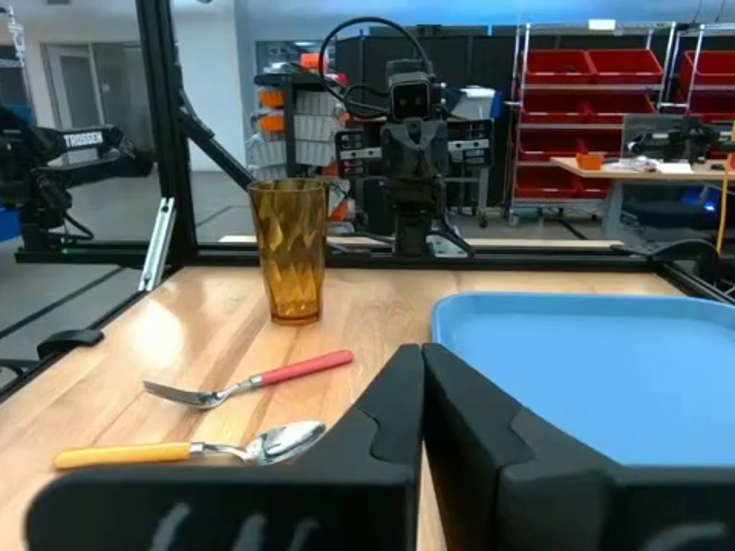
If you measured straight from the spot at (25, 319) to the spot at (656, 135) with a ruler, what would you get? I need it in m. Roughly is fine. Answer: About 3.2 m apart.
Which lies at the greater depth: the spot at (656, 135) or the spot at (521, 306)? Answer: The farther one is the spot at (656, 135).
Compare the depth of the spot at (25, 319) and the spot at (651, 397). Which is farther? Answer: I think the spot at (25, 319).
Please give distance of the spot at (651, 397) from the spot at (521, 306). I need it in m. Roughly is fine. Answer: They're about 0.2 m apart.
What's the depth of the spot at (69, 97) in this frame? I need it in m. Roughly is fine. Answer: 4.7 m, roughly.
